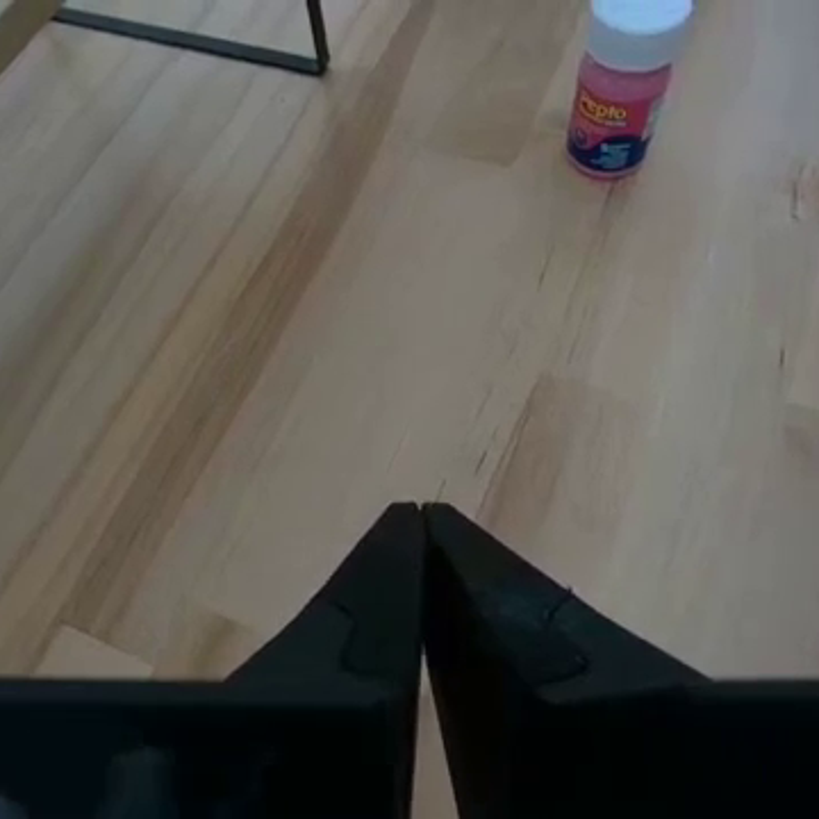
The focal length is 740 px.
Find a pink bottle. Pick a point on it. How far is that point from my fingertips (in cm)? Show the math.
Where the fingertips would meet: at (430, 545), depth ≈ 11.0 cm
Pink bottle: at (613, 139), depth ≈ 32.5 cm
Ahead = object depth - fingertip depth = 32.5 - 11.0 = 21.5 cm
Right of the fingertips ≈ 10.1 cm
Down from the fingertips ≈ -14.2 cm
Total distance = √(ahead² + right² + down²) = √(21.5² + 10.1² + (-14.2)²) = 27.7 cm
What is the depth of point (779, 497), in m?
0.27
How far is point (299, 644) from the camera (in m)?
0.06
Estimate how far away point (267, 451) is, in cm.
29.9
